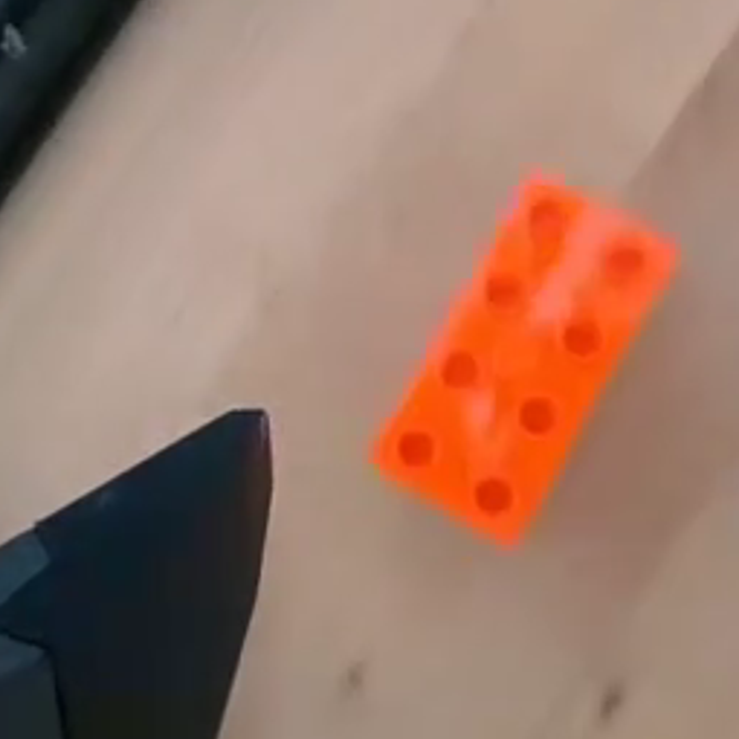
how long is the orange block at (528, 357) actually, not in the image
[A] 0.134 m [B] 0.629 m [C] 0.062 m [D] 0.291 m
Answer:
[C]
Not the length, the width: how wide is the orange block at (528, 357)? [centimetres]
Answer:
3.0 cm
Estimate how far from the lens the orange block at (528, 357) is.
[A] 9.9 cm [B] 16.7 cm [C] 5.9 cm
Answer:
[B]
